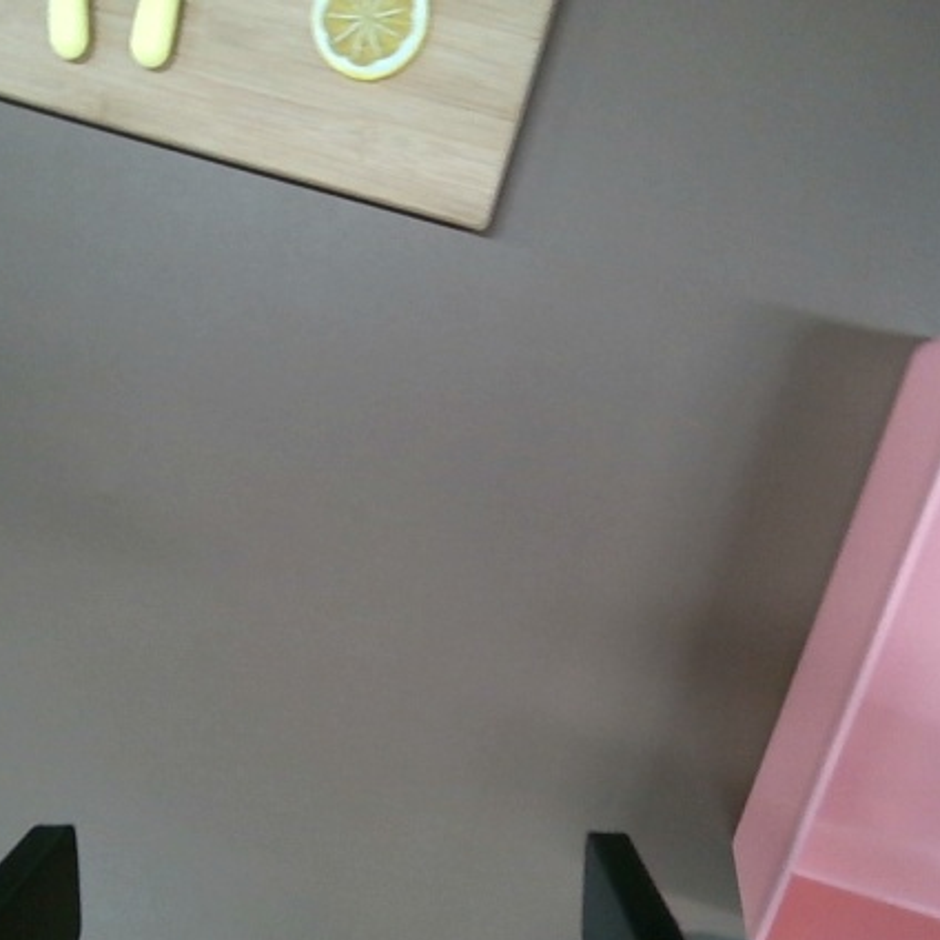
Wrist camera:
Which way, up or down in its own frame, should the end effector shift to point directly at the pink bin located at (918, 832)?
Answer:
Down.
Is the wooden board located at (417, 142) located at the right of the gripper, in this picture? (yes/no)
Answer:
Yes.
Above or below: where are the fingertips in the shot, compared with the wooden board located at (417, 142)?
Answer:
Below.
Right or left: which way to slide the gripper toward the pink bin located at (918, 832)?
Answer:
Right.
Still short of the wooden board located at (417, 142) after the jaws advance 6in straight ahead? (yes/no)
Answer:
Yes.
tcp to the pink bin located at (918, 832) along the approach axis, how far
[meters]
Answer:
0.288m.
